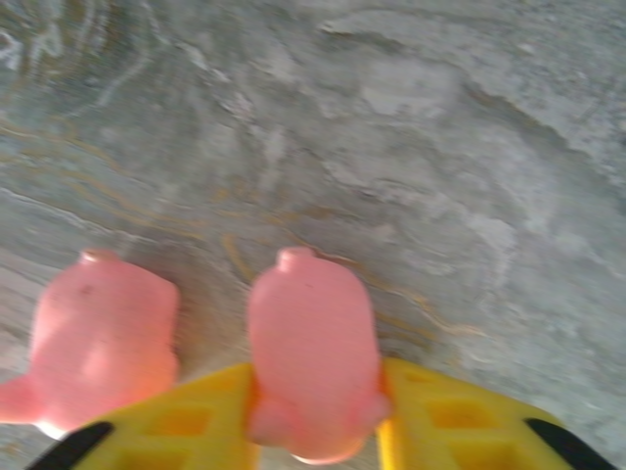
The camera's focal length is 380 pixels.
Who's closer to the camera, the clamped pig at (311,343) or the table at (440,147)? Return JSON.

{"value": "clamped pig"}

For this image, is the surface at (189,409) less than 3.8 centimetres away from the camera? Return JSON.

{"value": false}

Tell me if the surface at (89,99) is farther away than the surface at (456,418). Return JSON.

{"value": true}

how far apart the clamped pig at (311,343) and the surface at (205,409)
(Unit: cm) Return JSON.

{"value_cm": 2.3}

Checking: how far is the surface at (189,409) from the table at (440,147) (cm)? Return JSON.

{"value_cm": 8.3}

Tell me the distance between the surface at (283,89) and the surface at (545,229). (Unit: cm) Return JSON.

{"value_cm": 7.6}

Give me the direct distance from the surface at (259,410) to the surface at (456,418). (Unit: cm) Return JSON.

{"value_cm": 3.8}

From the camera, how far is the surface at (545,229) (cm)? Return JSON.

{"value_cm": 9.6}

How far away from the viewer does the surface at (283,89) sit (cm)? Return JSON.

{"value_cm": 10.0}

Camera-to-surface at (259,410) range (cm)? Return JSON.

{"value_cm": 7.6}

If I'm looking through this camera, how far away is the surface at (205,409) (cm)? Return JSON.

{"value_cm": 7.1}

